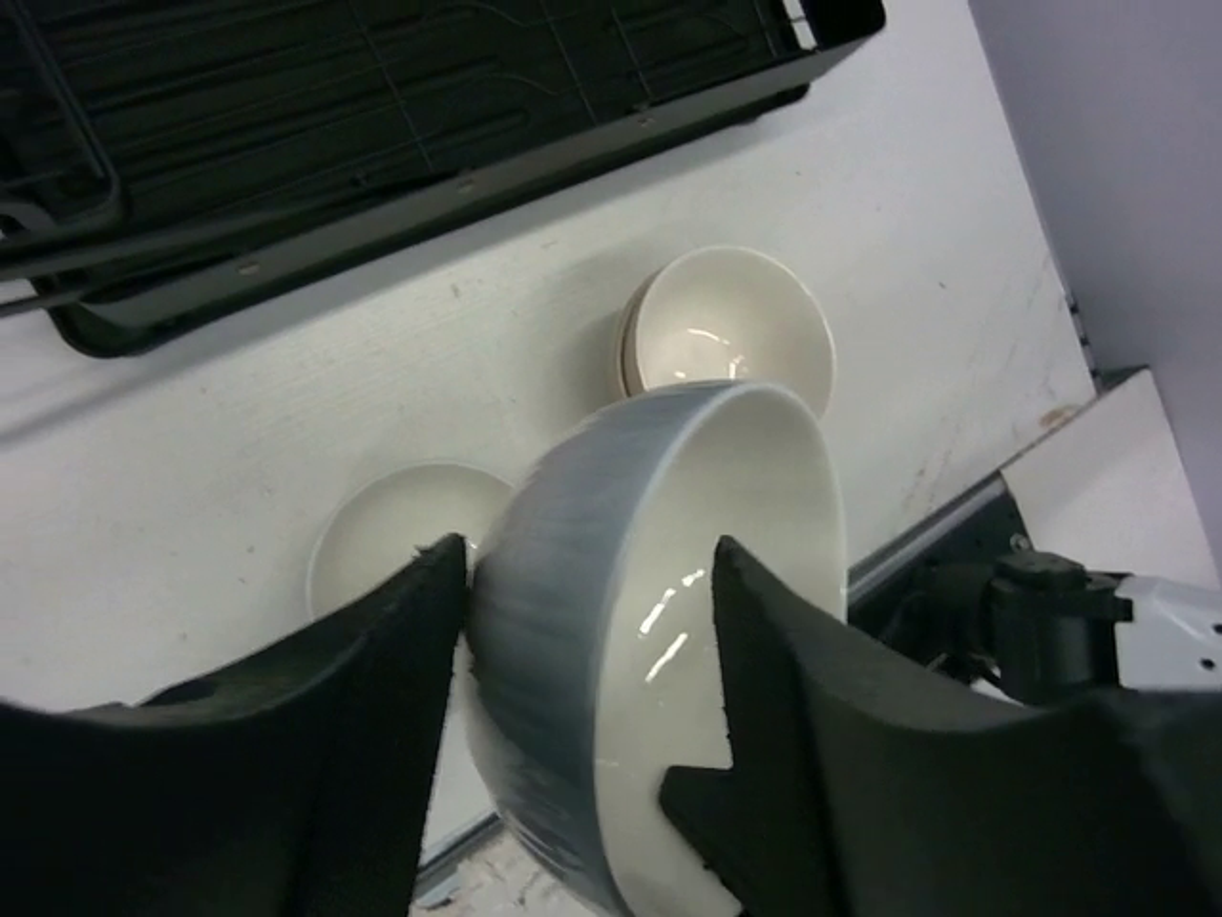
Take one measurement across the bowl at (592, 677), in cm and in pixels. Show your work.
Physical span: about 9.8 cm
Edges: (558, 876), (733, 383)
Apparent span = sqrt((733 - 558)^2 + (876 - 383)^2) = 523 px
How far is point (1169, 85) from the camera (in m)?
0.518
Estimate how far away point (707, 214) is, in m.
0.473
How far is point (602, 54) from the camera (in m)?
0.417
